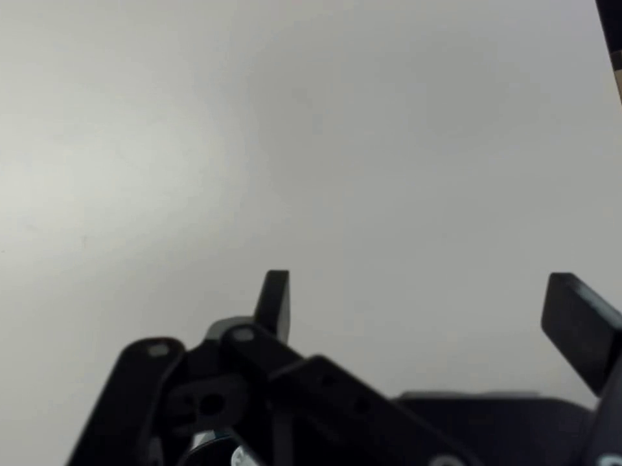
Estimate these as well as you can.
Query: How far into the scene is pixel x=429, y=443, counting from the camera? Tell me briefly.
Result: The range from the camera to pixel x=429, y=443 is 73 millimetres.
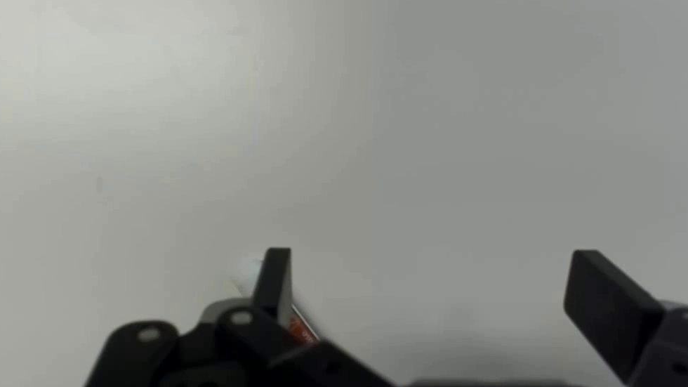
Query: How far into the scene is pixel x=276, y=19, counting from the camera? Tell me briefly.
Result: The range from the camera to pixel x=276, y=19 is 277 millimetres.
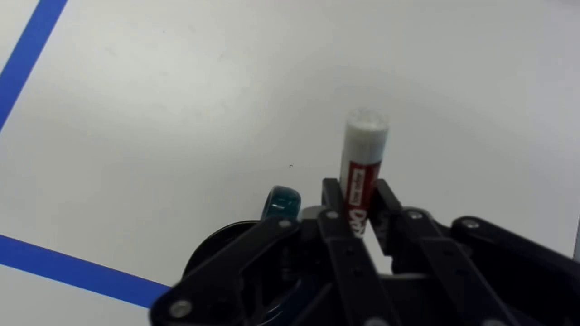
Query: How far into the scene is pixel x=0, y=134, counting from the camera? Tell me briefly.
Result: The range from the camera to pixel x=0, y=134 is 316 millimetres.
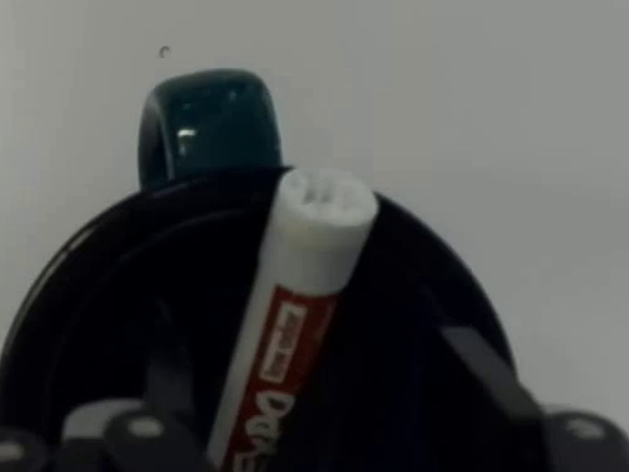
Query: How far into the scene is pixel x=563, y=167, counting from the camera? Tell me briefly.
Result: The range from the camera to pixel x=563, y=167 is 307 millimetres.
